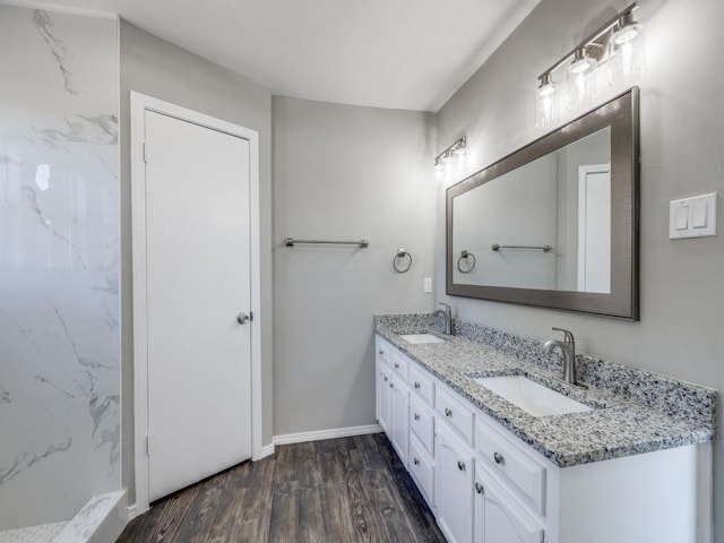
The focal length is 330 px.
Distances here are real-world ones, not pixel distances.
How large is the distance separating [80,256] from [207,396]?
1007 millimetres

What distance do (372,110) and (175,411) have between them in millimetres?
2416

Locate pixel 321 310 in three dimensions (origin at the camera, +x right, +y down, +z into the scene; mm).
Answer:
(-299, 291, 2441)

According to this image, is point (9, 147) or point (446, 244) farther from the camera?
point (446, 244)

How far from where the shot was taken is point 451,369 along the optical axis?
1.50 metres

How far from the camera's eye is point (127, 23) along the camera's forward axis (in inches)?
65.9

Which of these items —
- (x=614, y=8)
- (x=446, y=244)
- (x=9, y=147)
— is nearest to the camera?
(x=614, y=8)

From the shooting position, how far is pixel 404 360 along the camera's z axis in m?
1.95

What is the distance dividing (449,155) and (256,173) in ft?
4.34

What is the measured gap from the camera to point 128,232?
1.69 m

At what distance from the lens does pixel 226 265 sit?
2.04m

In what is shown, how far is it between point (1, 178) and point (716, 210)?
106 inches

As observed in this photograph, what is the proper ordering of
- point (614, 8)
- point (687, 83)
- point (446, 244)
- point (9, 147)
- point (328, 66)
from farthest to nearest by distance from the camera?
point (446, 244), point (328, 66), point (9, 147), point (614, 8), point (687, 83)

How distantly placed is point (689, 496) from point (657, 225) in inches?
31.2

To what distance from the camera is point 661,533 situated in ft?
2.97

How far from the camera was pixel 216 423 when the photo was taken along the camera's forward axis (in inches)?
79.0

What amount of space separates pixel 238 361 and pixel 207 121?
1.48 metres

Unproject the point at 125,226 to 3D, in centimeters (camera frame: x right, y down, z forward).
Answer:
(-121, -23, 168)

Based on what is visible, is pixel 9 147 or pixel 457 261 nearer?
pixel 9 147

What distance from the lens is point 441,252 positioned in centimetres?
252

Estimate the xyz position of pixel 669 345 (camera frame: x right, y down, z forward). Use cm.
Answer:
(96, 23, 102)

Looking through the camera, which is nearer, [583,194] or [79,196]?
[583,194]

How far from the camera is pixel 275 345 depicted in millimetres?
2363
